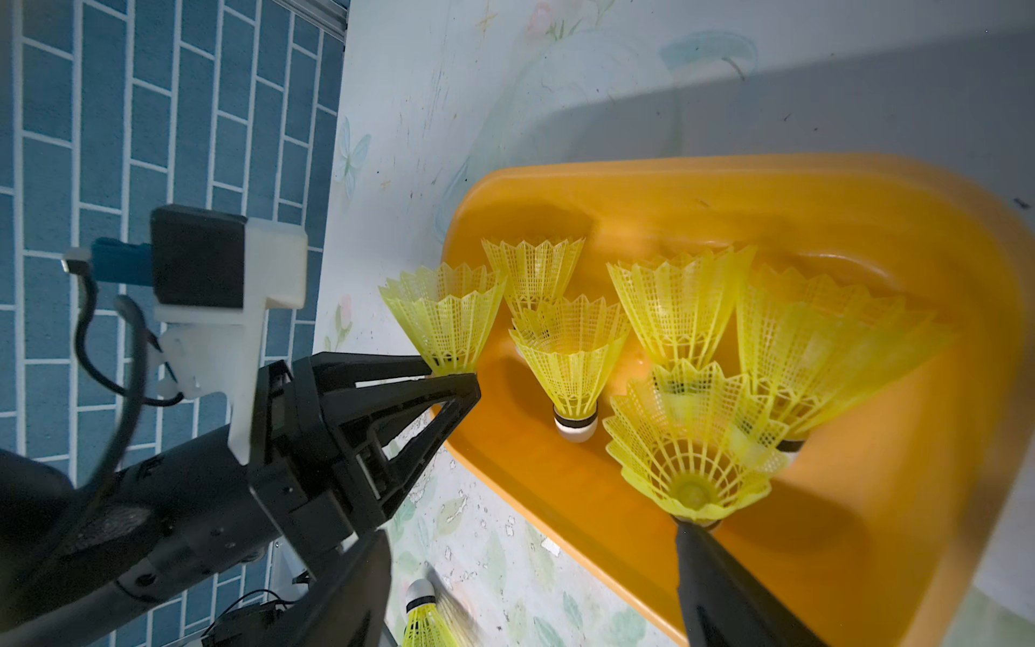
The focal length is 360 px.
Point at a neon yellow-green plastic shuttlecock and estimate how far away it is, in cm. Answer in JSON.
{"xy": [681, 293], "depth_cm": 15.9}
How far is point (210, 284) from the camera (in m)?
0.126
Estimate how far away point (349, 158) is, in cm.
51.4
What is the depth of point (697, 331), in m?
0.161
